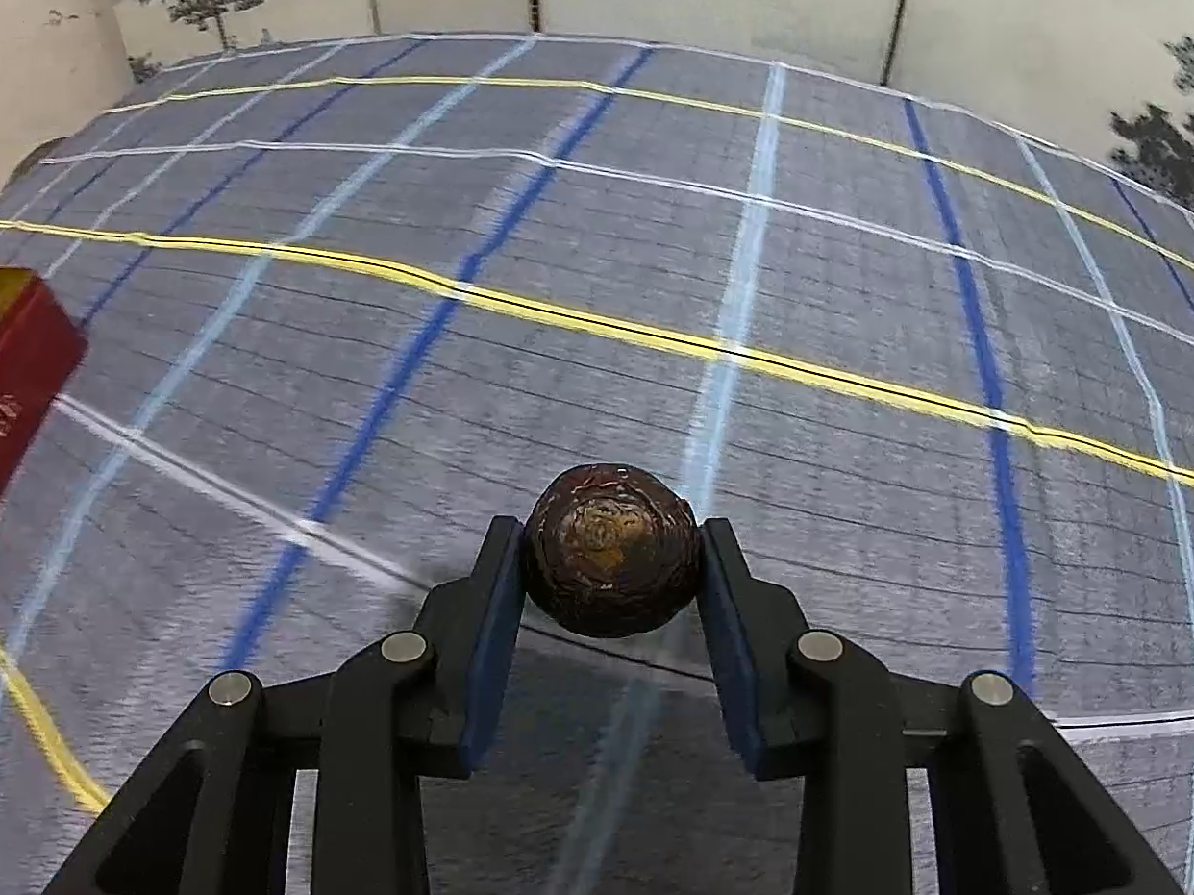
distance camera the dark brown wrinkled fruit 106 mm
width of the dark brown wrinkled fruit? 32 mm
